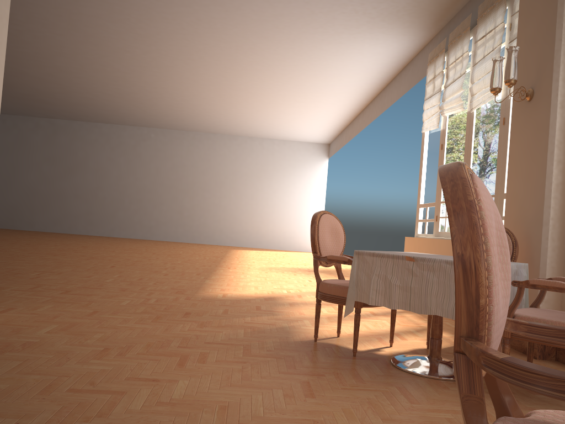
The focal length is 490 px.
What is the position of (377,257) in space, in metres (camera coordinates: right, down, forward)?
(0.55, 0.23, 2.86)

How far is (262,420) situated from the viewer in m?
1.96

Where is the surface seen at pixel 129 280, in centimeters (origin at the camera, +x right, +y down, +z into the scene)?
(-186, 76, 596)

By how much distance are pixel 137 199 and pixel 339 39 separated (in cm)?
1134

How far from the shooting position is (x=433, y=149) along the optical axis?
716cm

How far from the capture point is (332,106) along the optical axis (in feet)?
41.3

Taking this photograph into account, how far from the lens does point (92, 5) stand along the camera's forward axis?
7.63 m

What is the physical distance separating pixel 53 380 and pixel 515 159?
11.7ft

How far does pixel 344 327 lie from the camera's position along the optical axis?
4.03 metres

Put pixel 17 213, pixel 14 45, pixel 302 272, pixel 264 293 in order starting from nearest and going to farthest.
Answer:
pixel 264 293 → pixel 302 272 → pixel 14 45 → pixel 17 213

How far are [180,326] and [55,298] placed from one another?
147 cm

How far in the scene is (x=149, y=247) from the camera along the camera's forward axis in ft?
43.1

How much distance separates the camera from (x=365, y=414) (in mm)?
2111

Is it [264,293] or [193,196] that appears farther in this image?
[193,196]

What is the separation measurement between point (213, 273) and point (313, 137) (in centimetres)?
1021

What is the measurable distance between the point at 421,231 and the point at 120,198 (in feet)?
41.9

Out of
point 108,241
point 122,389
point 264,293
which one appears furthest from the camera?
point 108,241

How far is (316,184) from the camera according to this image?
1787 cm

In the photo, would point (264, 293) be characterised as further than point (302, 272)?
No

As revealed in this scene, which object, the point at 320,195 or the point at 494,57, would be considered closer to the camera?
the point at 494,57

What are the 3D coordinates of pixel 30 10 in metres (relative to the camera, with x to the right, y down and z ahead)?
(-4.11, -3.39, 7.99)

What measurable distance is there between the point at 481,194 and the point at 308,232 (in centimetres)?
1699

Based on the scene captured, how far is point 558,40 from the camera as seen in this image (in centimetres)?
349
